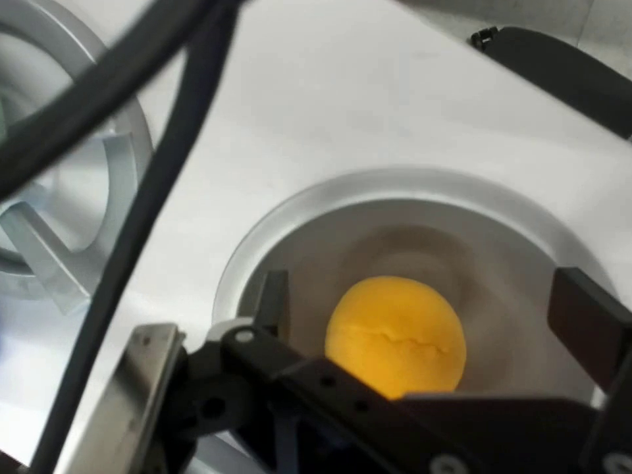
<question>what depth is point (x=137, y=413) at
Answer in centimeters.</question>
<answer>9.1</answer>
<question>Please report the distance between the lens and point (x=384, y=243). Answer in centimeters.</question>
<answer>19.6</answer>
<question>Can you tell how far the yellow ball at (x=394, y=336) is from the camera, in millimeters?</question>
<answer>190</answer>
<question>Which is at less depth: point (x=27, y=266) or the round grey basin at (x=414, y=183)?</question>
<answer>round grey basin at (x=414, y=183)</answer>
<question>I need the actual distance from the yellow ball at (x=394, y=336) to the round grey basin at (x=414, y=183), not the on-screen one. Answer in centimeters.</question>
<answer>6.1</answer>
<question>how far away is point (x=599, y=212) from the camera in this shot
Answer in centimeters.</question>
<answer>16.4</answer>
